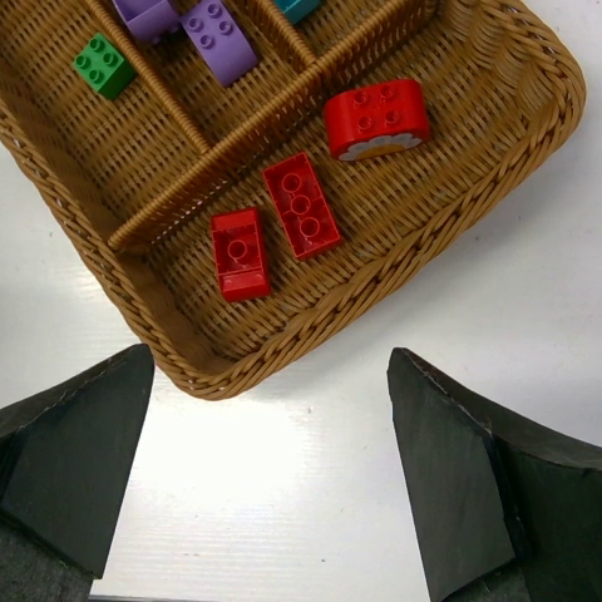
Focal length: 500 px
1. Judging by the image, how wide do you think the red lego at pixel (378, 119) is? Tell me briefly.
The span of the red lego at pixel (378, 119) from edge to edge is 59 millimeters.
2. How far is the small green brick at pixel (102, 65) from where the picture was taken? Tell me briefly.
The small green brick at pixel (102, 65) lies at roughly 351 millimeters from the camera.
3. What's the camera depth reading for the wicker tray at pixel (132, 172)? Tell me briefly.
The wicker tray at pixel (132, 172) lies at roughly 367 millimeters from the camera.
